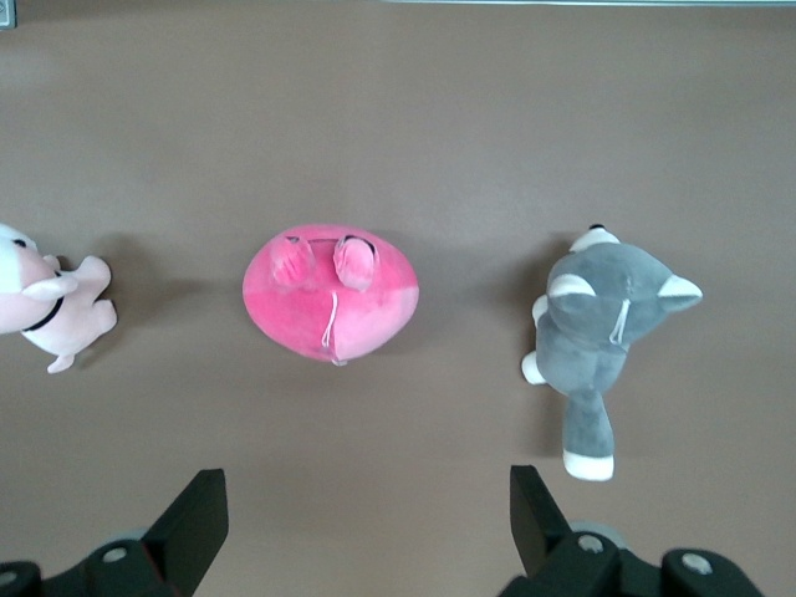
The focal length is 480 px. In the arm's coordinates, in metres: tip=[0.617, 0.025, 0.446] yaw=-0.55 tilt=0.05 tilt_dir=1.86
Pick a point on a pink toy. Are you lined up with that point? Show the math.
Pink toy: pixel (330, 291)
Going straight down, the gripper lands at: (399, 327)
Offset right in the image ≈ -0.064 m
Offset up in the image ≈ 0.044 m
Image right, in the arm's axes = (cos(yaw), sin(yaw)) = (cos(-0.55), sin(-0.55)) = (0.853, -0.523)
Image up, in the arm's axes = (-sin(yaw), cos(yaw)) = (0.523, 0.853)
Move = offset right × image right + offset up × image up = -0.064 × (0.853, -0.523) + 0.044 × (0.523, 0.853) = (-0.032, 0.071) m
Target = tip + move = (0.617, 0.025) + (-0.032, 0.071) = (0.585, 0.096) m
Length of the move = √((-0.032)² + 0.071²) = 0.078 m
Lined up (within 0.02 m)? 0.078 ≥ 0.02, so no
